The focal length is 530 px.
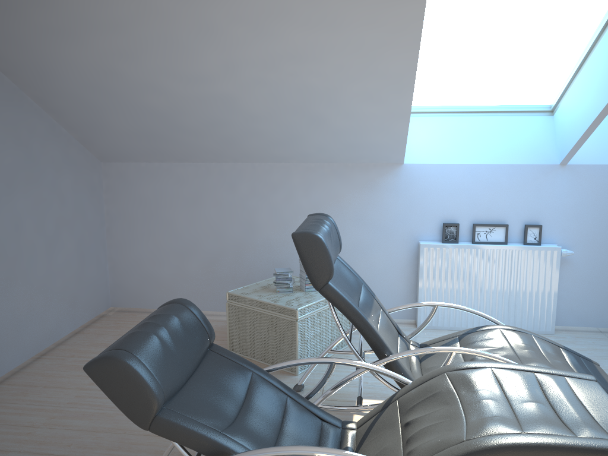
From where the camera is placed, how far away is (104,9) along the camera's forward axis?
3040 millimetres

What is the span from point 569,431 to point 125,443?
7.67ft

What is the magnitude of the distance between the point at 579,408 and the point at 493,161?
2.95 m

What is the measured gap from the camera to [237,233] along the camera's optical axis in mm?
5050

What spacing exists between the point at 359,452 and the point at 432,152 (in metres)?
3.07

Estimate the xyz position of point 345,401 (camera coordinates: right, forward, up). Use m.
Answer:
(0.28, 3.51, -1.15)

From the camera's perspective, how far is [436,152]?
4.74 meters

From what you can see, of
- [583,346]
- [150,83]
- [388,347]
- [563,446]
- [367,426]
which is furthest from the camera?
[583,346]

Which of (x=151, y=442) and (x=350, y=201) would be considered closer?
(x=151, y=442)

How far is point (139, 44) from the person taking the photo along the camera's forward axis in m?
3.33

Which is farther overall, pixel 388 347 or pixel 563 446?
pixel 388 347

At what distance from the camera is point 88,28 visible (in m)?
3.21

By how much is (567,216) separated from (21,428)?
4.47 m

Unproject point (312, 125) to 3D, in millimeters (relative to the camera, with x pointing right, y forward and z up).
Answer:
(68, 4179, 813)

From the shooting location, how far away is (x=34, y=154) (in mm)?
4110

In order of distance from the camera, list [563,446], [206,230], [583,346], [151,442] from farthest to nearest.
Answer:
[206,230]
[583,346]
[151,442]
[563,446]

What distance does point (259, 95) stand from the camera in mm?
3814

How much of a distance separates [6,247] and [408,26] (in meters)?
3.15

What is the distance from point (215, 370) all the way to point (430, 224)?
2.93 meters

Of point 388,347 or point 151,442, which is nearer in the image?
point 388,347

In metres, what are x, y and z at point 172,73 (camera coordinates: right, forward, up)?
(-0.90, 3.61, 1.06)

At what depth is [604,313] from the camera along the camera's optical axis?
4717mm

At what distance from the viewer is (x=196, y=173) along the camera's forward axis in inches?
197
